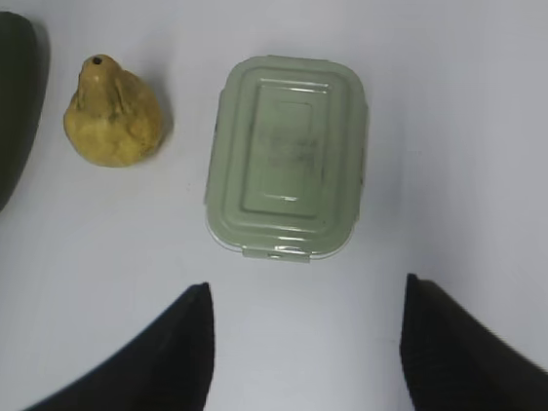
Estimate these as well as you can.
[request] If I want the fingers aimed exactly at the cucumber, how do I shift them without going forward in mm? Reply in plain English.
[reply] 222 millimetres left and 11 millimetres up, then it's aligned.
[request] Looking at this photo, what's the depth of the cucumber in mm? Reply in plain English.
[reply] It's about 380 millimetres away.
